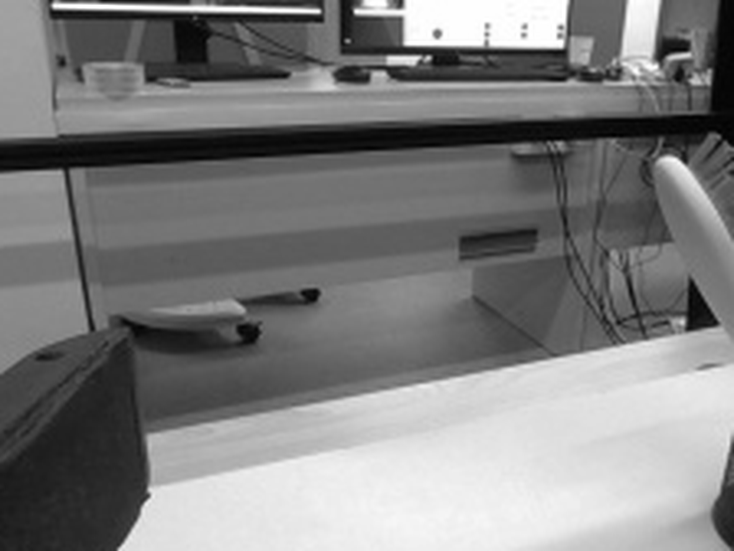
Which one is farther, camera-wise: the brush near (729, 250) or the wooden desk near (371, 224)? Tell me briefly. The wooden desk, by depth.
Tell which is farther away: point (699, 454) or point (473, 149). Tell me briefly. Farther: point (473, 149)
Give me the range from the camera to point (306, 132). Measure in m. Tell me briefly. I'd say 1.11 metres.
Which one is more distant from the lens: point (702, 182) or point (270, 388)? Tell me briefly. That's point (270, 388).
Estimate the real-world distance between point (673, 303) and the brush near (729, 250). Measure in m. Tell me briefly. Roughly 1.81 metres.
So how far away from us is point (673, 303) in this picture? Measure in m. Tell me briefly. 1.95 metres or so.
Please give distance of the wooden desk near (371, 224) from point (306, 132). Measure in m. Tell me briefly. It comes to 0.48 metres.
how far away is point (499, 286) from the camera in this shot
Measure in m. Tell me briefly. Somewhere near 2.19 metres.
